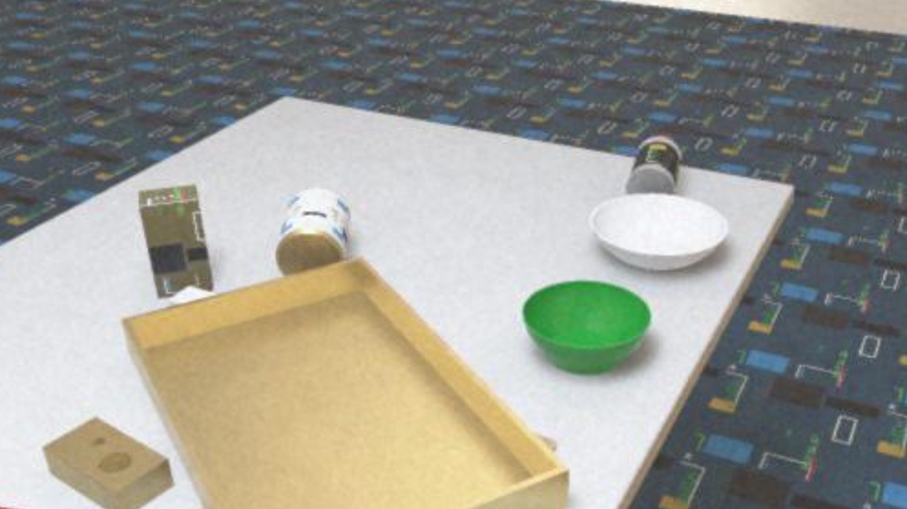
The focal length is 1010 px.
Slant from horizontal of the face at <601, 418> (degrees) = 0
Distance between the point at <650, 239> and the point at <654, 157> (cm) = 13
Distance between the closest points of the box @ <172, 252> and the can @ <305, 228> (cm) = 7
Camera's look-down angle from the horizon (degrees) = 28
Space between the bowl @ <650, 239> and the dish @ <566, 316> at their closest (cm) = 9
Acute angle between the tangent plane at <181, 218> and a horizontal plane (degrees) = 90
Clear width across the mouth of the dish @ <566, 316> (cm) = 12
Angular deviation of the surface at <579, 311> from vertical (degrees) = 32
